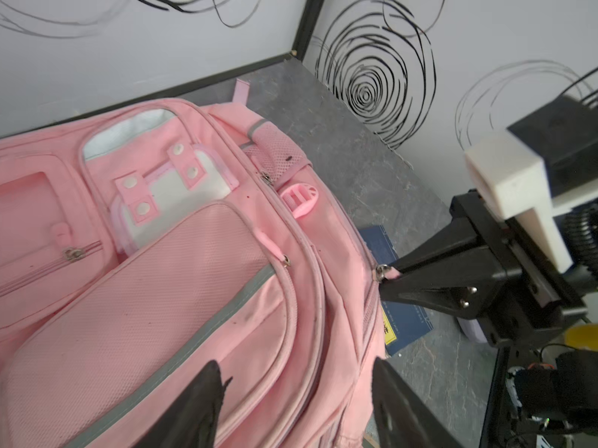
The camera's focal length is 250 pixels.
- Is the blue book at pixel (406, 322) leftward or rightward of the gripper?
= right
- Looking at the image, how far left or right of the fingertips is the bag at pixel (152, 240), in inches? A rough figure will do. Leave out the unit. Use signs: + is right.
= -6
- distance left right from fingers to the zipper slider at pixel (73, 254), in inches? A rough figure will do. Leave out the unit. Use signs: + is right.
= -8
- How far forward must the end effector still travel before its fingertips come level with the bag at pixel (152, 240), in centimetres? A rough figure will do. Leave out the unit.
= 16
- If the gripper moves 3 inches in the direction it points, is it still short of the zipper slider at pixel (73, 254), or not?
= Yes
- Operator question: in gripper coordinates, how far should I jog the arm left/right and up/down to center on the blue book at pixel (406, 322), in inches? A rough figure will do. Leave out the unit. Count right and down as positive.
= (7, 8)
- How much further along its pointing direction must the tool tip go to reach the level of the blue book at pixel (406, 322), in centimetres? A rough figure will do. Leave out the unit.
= 22
